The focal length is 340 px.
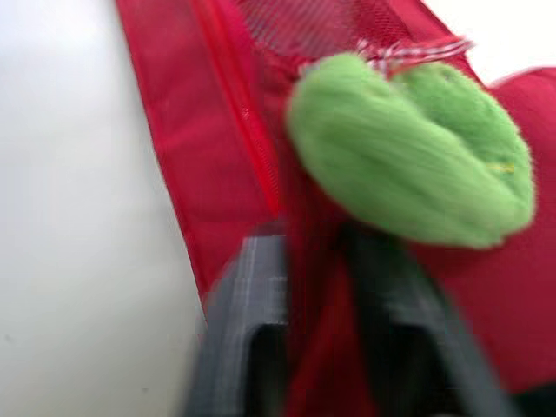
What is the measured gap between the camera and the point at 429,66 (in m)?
0.092

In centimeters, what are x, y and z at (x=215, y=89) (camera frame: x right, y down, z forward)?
(-2.6, -4.8, 13.6)

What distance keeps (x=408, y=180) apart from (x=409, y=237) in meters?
0.014

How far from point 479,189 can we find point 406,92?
32 mm

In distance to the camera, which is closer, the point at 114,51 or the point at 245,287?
the point at 245,287

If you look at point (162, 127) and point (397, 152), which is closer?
point (397, 152)

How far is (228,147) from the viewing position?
0.121 metres

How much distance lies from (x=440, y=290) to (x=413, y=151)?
2.7 cm

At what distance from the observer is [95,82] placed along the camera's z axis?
139 mm

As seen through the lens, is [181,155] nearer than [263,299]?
No

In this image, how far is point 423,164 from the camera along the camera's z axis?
0.214 ft

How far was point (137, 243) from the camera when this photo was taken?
0.110m

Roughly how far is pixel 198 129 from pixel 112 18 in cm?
8.4

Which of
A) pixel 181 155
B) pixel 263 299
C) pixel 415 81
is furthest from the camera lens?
pixel 181 155

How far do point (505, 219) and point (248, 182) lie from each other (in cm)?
7.3

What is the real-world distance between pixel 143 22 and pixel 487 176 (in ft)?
0.525

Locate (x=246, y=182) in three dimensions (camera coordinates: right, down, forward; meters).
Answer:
(-0.011, -0.009, 0.114)

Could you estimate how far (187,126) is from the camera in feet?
0.428

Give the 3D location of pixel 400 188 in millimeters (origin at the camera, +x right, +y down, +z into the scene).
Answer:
(24, -4, 66)

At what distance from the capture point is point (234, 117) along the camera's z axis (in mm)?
127

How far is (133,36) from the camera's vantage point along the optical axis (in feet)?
0.505

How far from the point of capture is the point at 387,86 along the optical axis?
0.248ft

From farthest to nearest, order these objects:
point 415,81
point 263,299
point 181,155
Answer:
point 181,155, point 415,81, point 263,299
